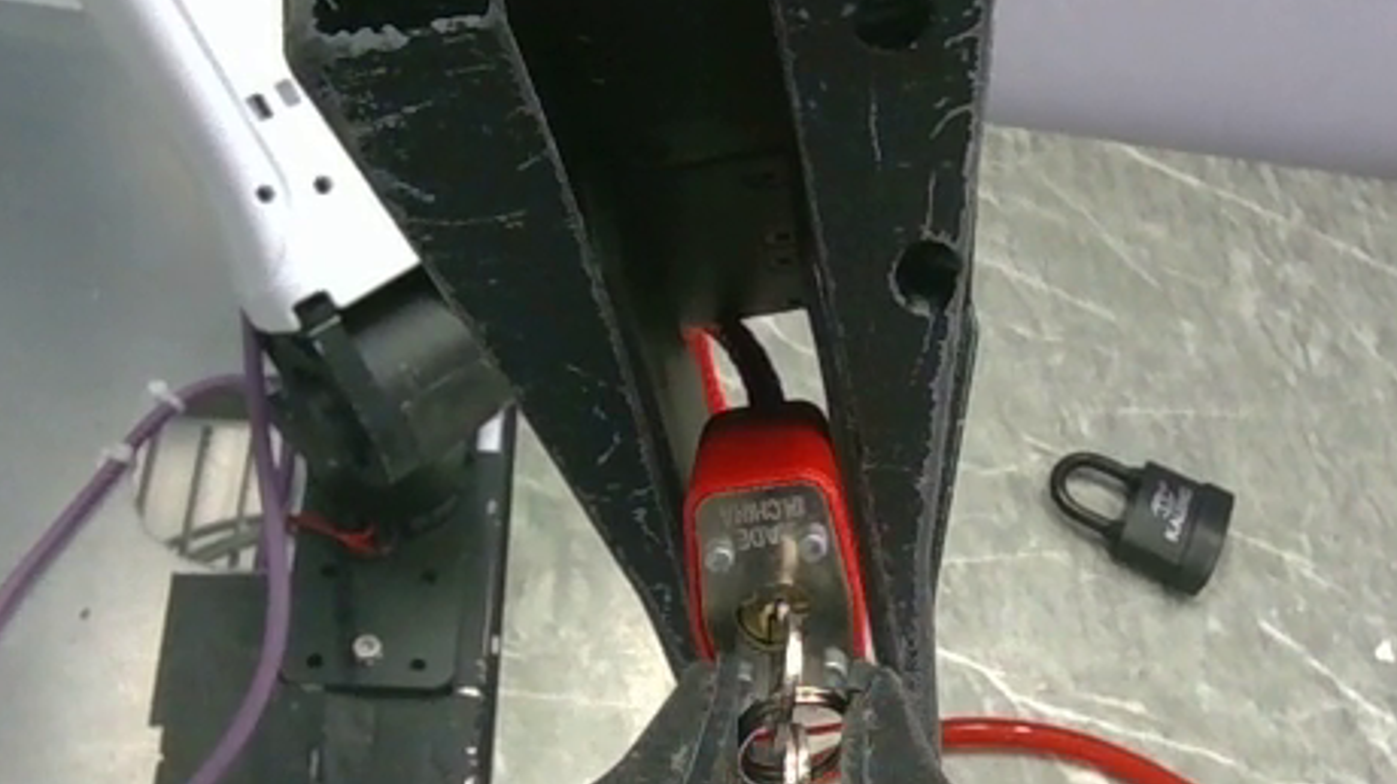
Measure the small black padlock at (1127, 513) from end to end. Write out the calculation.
Actual size ≈ 8.6 cm
Opposite edges: (1053, 486), (1221, 548)
Apparent size = √((1221 - 1053)² + (548 - 486)²) = 179 px
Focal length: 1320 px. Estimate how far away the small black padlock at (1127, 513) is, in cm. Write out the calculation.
Distance = focal length · actual size / apparent size = 1320 · 8.6 / 179 = 63.4 cm
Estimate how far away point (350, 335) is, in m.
0.44
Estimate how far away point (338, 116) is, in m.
0.13
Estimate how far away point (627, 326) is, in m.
0.15
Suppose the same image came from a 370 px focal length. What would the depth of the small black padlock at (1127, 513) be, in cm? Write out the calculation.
Distance = focal length · actual size / apparent size = 370 · 8.6 / 179 = 17.8 cm
